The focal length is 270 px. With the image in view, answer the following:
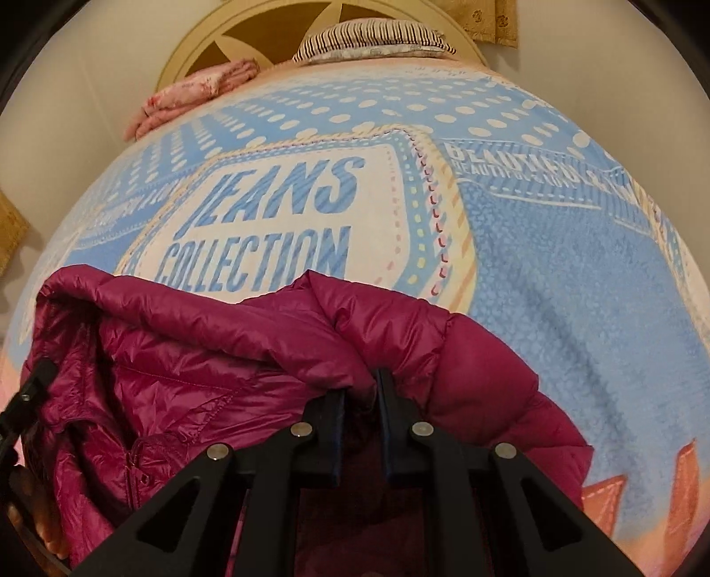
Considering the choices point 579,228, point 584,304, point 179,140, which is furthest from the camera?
point 179,140

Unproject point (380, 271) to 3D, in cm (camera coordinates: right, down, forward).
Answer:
(1.2, -1.9, 15.7)

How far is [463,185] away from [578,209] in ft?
0.36

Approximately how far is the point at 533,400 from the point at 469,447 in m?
0.04

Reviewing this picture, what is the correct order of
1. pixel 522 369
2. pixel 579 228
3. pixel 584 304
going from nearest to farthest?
1. pixel 522 369
2. pixel 584 304
3. pixel 579 228

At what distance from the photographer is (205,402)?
4.58 inches

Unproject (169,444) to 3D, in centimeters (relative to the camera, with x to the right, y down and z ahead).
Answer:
(-10.0, 7.4, 10.6)

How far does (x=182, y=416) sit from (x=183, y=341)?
0.134 ft

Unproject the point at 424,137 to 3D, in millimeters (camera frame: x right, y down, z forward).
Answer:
(67, -170, 235)

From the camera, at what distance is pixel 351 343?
11.5 centimetres

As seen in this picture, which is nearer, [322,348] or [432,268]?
[322,348]

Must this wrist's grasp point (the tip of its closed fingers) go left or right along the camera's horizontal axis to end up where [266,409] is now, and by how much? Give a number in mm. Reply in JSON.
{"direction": "left", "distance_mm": 41}

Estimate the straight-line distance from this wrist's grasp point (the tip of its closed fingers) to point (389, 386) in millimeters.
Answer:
35

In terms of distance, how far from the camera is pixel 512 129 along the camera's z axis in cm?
25.3

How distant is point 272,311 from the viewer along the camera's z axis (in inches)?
4.79

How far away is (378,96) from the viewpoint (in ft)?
1.13

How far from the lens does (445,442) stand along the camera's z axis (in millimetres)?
68

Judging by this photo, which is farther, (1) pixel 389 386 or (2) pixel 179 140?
(2) pixel 179 140

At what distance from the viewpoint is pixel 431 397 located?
100 millimetres

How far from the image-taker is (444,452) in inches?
2.54

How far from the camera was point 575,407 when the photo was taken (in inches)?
3.86

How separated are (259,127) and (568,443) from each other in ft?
1.54

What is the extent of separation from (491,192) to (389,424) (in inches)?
7.25

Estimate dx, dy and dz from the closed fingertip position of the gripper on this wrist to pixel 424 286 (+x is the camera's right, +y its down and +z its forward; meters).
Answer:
(0.035, -0.047, 0.018)

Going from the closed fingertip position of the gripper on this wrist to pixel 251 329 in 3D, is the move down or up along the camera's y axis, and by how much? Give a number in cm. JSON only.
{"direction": "up", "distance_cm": 2.7}

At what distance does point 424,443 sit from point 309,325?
70 mm

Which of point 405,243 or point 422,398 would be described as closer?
point 422,398
